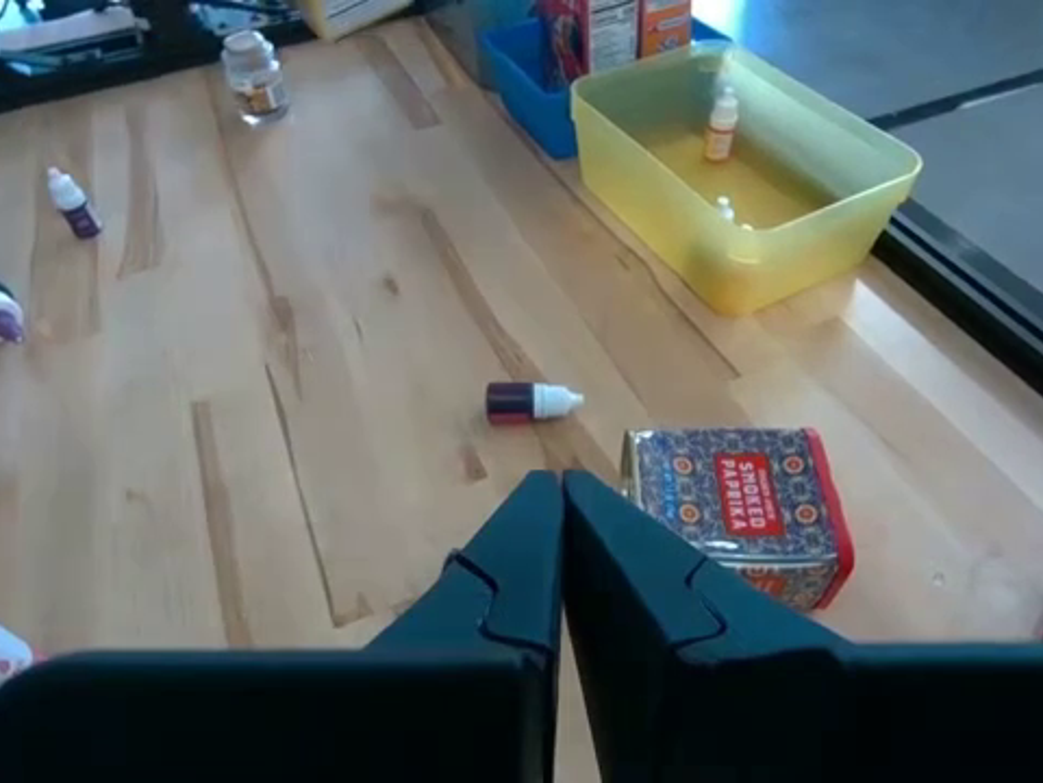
the yellow tray at (815, 177), width
A rough figure will do.
8 inches
Tell me the distance from the camera to the yellow tray at (815, 177). A rough figure will do.
18 inches
